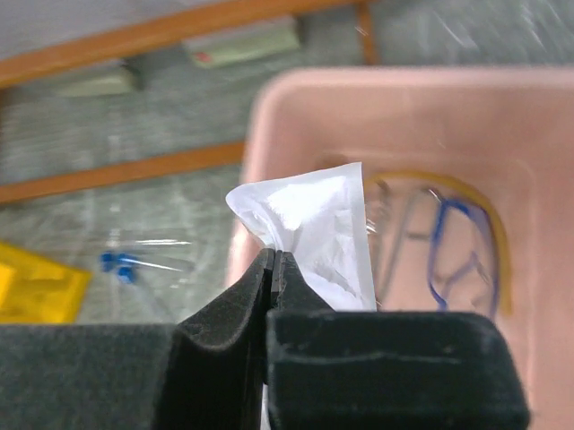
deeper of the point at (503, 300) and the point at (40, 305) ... the point at (40, 305)
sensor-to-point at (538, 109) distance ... 23.6 cm
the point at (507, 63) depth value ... 36.6 cm
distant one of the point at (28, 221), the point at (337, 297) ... the point at (28, 221)
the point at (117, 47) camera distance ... 27.4 cm
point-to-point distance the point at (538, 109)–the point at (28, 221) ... 51.9 cm
